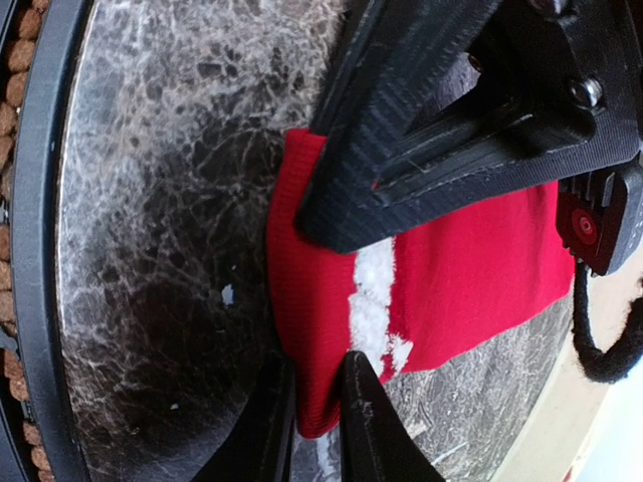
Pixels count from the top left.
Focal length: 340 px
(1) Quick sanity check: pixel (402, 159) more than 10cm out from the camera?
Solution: No
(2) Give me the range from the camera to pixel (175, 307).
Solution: The photo places pixel (175, 307) at a depth of 7.6cm.
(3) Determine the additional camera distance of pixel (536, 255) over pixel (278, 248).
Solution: Pixel (536, 255) is farther from the camera than pixel (278, 248) by 7.1cm.
